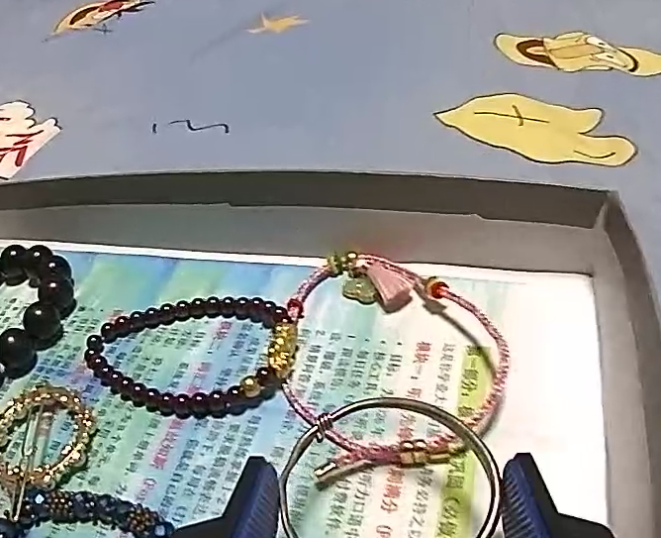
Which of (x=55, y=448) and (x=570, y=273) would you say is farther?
(x=570, y=273)

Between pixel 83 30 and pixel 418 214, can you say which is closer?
pixel 418 214

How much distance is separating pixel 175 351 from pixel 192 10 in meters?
0.446

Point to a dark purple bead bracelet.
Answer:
(195,406)

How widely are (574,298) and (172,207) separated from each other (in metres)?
0.149

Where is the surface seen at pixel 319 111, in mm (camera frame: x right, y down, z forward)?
(-7, -86, 325)

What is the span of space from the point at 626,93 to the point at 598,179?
116 millimetres

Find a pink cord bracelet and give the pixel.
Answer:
(497, 360)

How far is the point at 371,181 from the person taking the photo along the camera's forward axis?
202mm

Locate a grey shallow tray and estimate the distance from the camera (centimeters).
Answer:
[642,310], 14.1 centimeters

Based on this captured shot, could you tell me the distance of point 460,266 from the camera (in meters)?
0.204

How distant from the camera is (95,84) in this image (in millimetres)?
414

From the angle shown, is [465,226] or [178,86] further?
[178,86]

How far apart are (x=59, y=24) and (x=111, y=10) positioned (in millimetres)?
62

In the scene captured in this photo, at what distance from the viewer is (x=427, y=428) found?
15.9 cm

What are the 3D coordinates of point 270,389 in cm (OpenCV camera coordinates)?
(-1.8, 3.5, 17.8)

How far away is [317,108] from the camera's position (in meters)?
0.327

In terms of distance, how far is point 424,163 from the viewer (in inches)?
10.60

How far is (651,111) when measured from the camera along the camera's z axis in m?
0.300

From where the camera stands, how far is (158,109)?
1.170 feet
